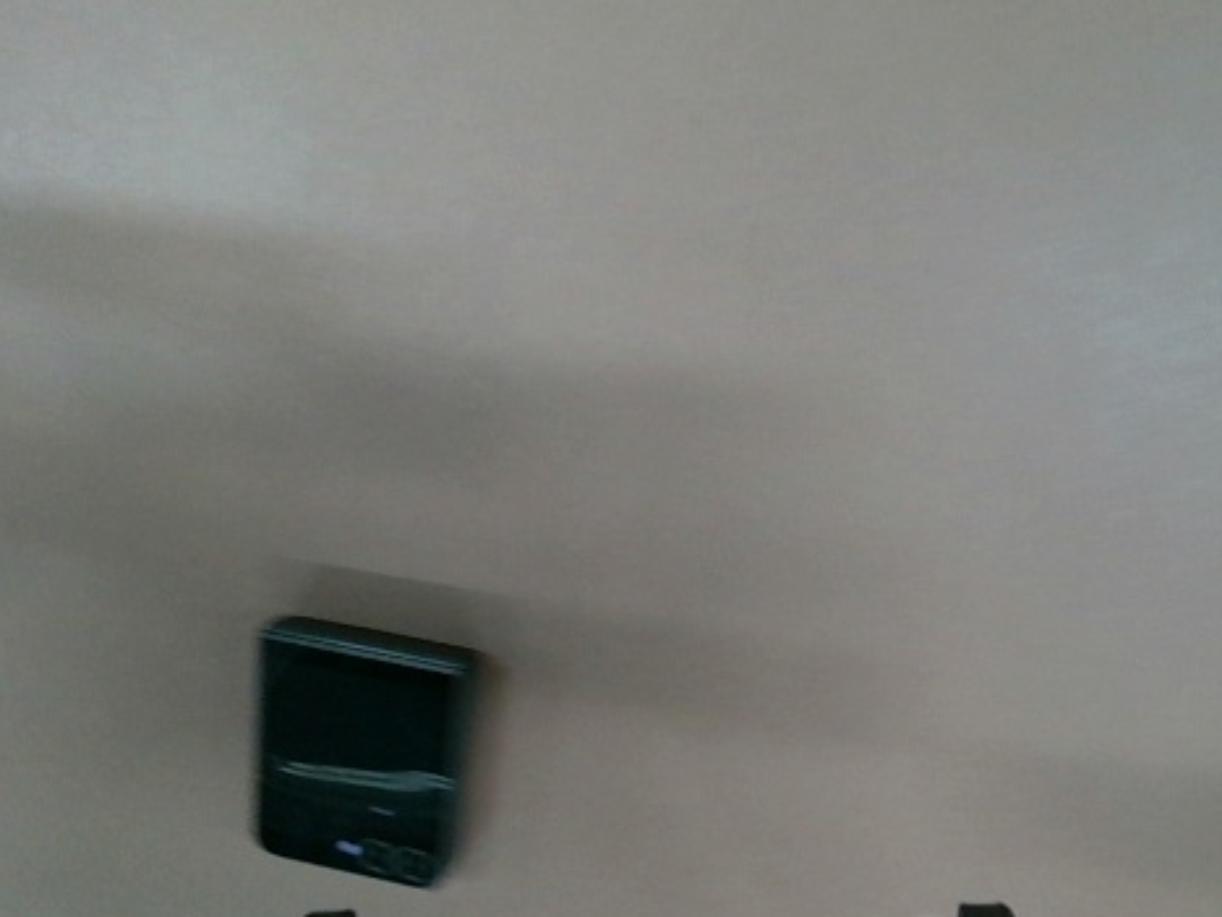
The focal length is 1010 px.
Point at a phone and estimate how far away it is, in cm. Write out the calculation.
Location: (361, 751)
Edges: (343, 869), (373, 631)
Size in pixels = √((373 - 343)² + (869 - 631)²) = 240 px
Physical size ≈ 8.4 cm
Distance from the camera = focal length × physical size / size in pixels = 1010 × 8.4 / 240 = 35.4 cm
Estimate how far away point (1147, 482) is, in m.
0.297
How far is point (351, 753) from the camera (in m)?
0.335
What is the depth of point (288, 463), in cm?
33.6
